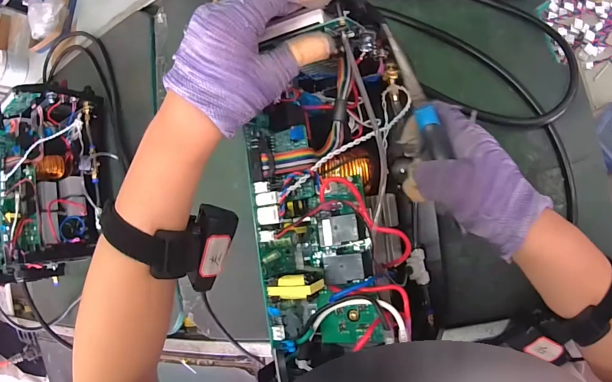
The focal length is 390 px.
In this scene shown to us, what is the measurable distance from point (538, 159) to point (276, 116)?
0.285 metres

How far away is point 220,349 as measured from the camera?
1.790 feet

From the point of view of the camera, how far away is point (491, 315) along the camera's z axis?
1.274ft

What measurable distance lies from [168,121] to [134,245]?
88 mm

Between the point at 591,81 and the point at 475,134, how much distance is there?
326 mm

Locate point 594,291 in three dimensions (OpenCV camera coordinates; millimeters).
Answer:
(210, 77, 222)

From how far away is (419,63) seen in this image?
0.421 meters

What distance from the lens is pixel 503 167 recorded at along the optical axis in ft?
0.795

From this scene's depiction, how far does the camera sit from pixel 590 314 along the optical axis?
22.9 centimetres

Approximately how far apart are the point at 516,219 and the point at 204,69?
0.220 metres

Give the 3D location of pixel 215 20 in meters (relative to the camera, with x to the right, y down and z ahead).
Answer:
(-0.055, -0.101, 0.213)

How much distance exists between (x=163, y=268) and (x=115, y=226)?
4.5cm

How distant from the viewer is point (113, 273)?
24.5 centimetres

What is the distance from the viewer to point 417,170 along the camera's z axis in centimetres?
25.5

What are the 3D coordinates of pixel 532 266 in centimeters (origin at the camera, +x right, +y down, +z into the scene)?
(16.6, 5.8, 25.1)

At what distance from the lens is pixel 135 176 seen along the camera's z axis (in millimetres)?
256

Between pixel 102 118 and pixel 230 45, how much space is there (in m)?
0.566

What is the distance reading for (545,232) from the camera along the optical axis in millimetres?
232
